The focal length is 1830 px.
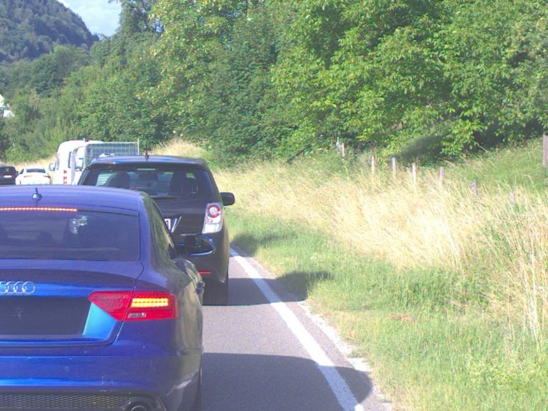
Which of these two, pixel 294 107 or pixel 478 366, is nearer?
pixel 478 366

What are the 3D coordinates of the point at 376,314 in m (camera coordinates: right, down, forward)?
(1.00, 1.06, 17.99)

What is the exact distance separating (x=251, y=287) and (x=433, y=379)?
10.4m

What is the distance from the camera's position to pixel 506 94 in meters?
47.4

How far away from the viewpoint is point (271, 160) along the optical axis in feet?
231

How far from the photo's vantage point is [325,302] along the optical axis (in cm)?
2028

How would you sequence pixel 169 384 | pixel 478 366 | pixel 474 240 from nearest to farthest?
1. pixel 169 384
2. pixel 478 366
3. pixel 474 240

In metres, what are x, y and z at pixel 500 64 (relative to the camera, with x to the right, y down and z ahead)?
(5.78, -3.57, 47.02)

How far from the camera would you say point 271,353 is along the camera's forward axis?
15.0 meters

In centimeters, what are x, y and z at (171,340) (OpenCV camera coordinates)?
(-49, 64, 879)

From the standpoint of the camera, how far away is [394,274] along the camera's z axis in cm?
2116

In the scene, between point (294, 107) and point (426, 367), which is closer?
point (426, 367)

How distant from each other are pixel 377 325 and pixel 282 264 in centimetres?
1095

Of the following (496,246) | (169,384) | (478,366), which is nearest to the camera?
(169,384)

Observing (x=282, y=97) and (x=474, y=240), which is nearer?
(x=474, y=240)

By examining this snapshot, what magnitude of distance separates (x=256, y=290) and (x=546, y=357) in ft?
33.8

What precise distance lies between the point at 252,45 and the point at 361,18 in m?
26.8

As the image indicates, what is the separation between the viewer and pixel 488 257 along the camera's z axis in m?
22.6

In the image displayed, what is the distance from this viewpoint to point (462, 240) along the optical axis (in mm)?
25717

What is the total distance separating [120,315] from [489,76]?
38.4m

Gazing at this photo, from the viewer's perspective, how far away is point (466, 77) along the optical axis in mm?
47904

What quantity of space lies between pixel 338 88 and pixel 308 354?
3736 centimetres

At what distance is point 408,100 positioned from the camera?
158 feet
